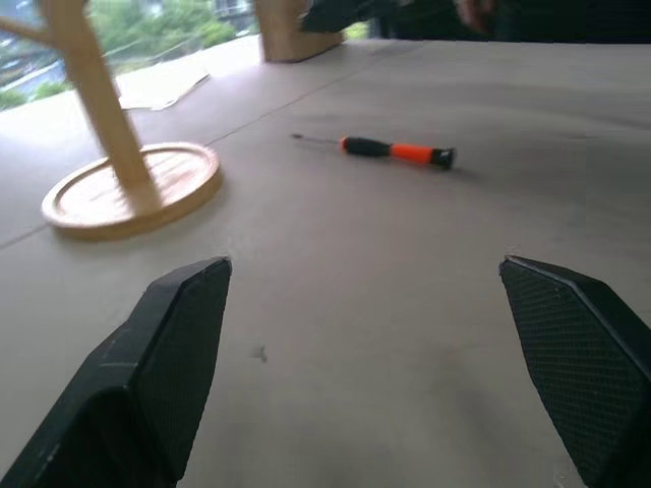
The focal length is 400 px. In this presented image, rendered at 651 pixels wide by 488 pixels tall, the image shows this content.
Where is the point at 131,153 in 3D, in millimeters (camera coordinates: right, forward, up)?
(-136, 281, 65)

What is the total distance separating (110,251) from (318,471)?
18.8 centimetres

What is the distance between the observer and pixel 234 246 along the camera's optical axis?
0.228 meters

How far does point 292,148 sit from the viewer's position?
1.097 ft

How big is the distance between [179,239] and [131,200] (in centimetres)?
5.7

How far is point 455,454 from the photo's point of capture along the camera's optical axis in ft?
0.371

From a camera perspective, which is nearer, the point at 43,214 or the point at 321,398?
the point at 321,398

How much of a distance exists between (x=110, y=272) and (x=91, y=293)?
0.017m

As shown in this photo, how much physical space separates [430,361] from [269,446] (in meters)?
0.064

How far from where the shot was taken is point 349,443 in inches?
4.83

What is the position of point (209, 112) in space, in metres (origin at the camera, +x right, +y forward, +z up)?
(-0.131, 0.451, 0.151)

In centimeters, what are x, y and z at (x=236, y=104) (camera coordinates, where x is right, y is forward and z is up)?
(-10.4, 46.5, 16.5)

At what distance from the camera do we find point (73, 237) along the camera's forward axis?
0.256 metres

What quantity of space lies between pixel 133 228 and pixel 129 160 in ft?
0.201

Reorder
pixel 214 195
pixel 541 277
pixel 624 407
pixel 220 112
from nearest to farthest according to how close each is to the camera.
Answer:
pixel 624 407 < pixel 541 277 < pixel 214 195 < pixel 220 112

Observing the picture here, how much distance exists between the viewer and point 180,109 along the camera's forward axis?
472 millimetres

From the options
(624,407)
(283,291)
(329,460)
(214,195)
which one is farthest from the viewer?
(214,195)

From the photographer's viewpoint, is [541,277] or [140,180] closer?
[541,277]

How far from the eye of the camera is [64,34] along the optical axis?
228 millimetres

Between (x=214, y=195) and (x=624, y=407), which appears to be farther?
(x=214, y=195)

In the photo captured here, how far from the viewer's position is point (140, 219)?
25.0 cm

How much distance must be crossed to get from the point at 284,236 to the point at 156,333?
0.168 meters

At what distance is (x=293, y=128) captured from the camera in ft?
1.236
